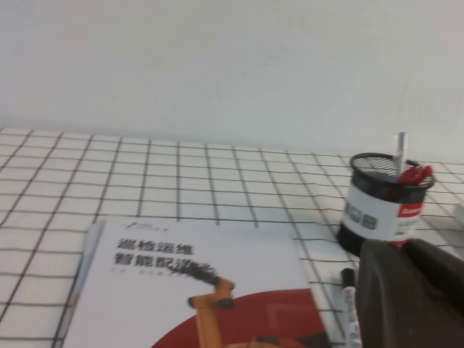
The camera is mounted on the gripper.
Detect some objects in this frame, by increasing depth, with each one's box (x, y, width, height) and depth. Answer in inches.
white marker pen: [341, 268, 21, 80]; 14.9 in
black mesh pen holder: [337, 153, 98, 103]; 18.5 in
silver pen: [393, 132, 15, 48]; 20.0 in

